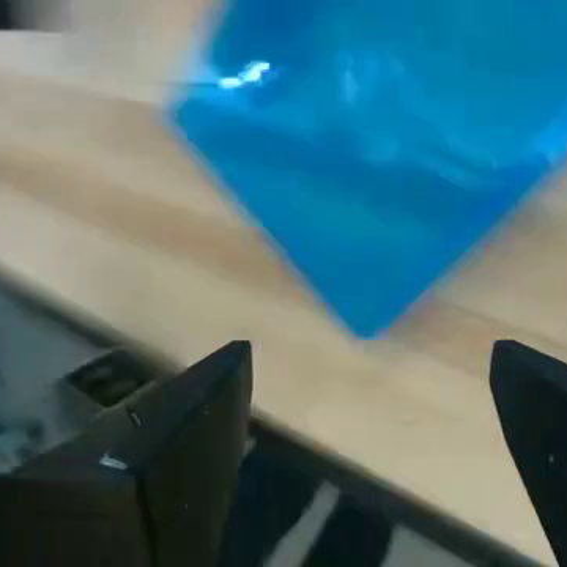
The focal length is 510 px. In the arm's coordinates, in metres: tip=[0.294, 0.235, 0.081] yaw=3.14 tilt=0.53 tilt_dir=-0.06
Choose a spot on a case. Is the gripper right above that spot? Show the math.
Case: at (433, 144)
Going straight down, the gripper lands at: (497, 261)
Gap right in the image ≈ -0.026 m
Gap up in the image ≈ 0.041 m
Image right, in the arm's axes = (cos(yaw), sin(yaw)) = (cos(3.14), sin(3.14)) = (-1.000, 0.002)
Image up, in the arm's axes = (-sin(yaw), cos(yaw)) = (-0.002, -1.000)
Move = gap right × image right + gap up × image up = -0.026 × (-1.000, 0.002) + 0.041 × (-0.002, -1.000) = (0.026, -0.041) m
Target = tip + move = (0.294, 0.235) + (0.026, -0.041) = (0.320, 0.194) m
Distance to move = √(0.026² + (-0.041)²) = 0.049 m
Lined up (within 0.02 m)? 0.049 ≥ 0.02, so no
